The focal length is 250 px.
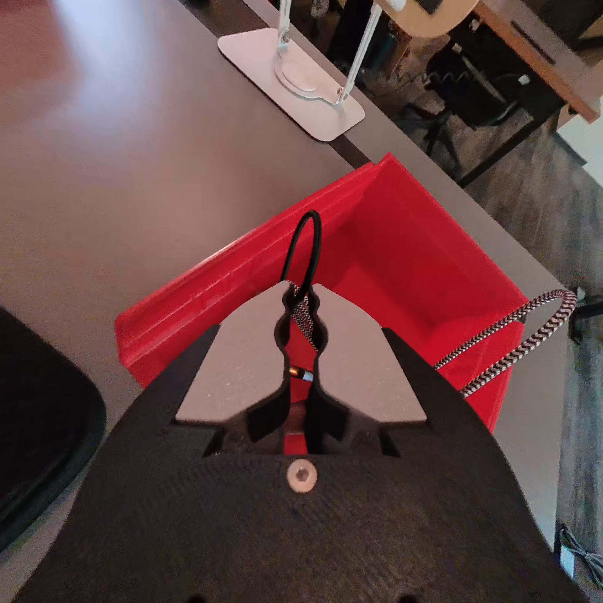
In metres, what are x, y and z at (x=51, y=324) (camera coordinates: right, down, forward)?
(-0.191, 0.018, 0.193)

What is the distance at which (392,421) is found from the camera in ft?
0.210

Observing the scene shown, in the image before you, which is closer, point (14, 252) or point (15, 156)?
point (14, 252)

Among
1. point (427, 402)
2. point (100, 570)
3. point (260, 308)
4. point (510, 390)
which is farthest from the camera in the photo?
point (510, 390)

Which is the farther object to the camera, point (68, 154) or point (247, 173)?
point (247, 173)

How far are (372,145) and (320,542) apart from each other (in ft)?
1.701

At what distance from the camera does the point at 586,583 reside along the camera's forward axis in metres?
1.093

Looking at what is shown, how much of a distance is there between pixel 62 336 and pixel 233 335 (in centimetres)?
18.9

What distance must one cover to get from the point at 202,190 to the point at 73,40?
0.758 feet

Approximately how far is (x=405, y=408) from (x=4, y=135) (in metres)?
0.380

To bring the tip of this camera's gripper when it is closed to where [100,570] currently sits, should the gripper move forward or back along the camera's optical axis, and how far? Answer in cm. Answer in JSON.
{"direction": "back", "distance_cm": 10.6}

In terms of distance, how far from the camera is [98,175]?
0.247 metres

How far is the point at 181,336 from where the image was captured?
0.185m

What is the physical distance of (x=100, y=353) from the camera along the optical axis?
198 mm

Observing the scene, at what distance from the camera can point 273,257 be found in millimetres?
214

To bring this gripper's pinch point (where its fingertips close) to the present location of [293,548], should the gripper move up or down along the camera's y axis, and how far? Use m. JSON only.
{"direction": "down", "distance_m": 0.048}

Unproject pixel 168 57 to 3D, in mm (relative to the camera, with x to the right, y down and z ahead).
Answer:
(-177, -325, 336)

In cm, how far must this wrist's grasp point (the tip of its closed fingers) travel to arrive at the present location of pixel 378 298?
19.8

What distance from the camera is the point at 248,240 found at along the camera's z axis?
166 mm

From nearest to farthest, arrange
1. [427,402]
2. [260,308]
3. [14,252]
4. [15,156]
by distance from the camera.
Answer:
[427,402], [260,308], [14,252], [15,156]

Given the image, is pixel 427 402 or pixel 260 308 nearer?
pixel 427 402

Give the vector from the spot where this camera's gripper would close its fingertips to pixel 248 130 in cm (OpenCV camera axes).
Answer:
(-7.1, -22.3, 19.8)

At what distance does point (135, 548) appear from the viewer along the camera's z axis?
41 millimetres

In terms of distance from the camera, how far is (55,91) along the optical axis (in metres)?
0.261

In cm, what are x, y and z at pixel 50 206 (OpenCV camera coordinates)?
(-21.9, -8.3, 22.1)

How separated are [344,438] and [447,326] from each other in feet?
0.979

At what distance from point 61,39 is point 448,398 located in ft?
1.627
